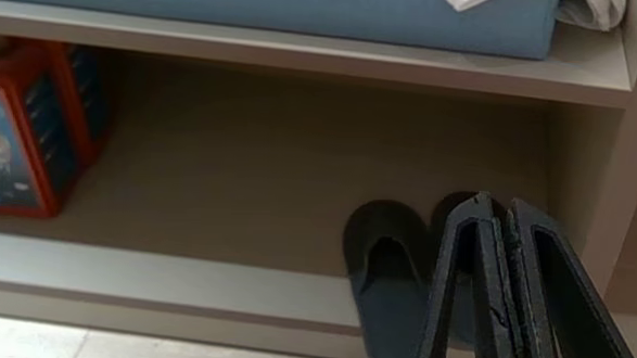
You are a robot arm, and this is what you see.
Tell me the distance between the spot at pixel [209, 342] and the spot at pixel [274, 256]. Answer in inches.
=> 5.2 inches
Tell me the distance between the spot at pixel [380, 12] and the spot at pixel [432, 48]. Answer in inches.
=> 2.1 inches
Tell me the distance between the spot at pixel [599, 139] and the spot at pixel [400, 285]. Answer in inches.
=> 11.7 inches
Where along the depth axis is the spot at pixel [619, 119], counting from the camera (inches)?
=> 22.5 inches
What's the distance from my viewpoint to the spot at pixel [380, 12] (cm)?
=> 59.0 centimeters
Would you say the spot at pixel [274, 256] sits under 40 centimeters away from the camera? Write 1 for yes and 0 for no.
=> 0
